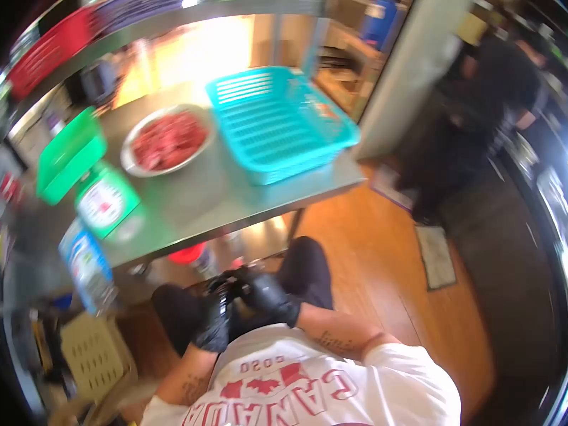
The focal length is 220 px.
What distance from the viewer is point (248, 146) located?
49.6cm

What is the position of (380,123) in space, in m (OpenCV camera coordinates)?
(0.611, -0.579, 1.221)

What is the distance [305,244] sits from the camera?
0.686 metres

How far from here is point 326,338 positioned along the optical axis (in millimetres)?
371

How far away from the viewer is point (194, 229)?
1.528 feet

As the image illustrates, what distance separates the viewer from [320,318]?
384 mm

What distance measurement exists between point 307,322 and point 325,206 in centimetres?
104.2

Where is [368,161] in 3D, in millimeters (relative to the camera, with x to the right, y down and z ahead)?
(619, -388, 1503)

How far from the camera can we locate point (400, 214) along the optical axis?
142.6cm

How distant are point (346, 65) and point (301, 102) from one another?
2.051m

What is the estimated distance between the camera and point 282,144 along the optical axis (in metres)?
0.501

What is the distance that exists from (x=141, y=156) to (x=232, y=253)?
2.736 ft

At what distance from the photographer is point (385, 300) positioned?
1108 mm

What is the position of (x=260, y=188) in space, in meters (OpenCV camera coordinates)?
(-0.052, -0.053, 0.480)

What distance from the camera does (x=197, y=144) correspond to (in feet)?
1.367

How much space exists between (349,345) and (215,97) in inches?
26.51
